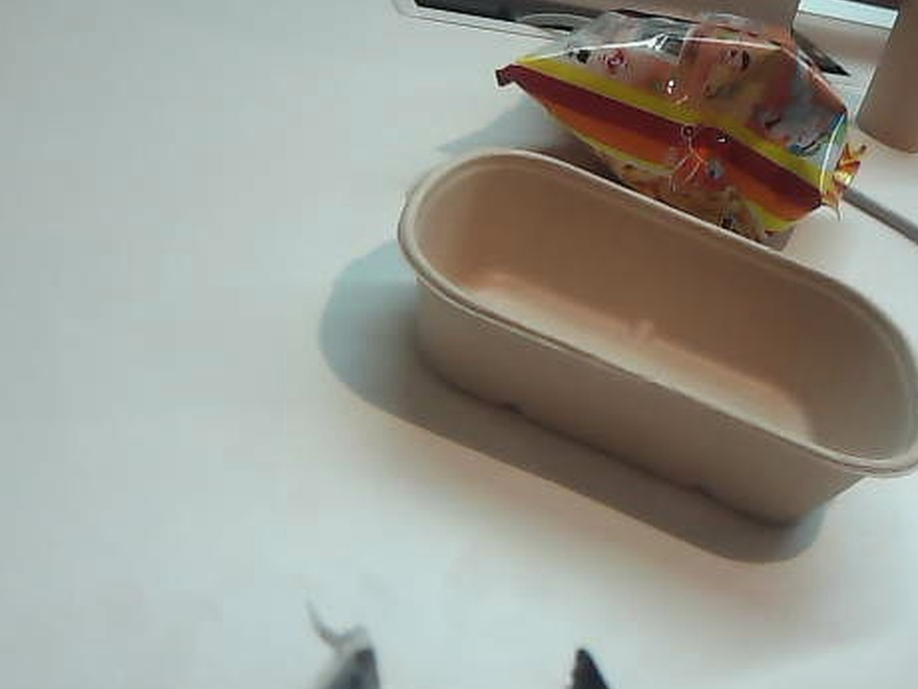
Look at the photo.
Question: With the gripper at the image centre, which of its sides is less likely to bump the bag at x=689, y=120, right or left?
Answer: left

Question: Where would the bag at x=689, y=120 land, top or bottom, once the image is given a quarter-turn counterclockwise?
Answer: top

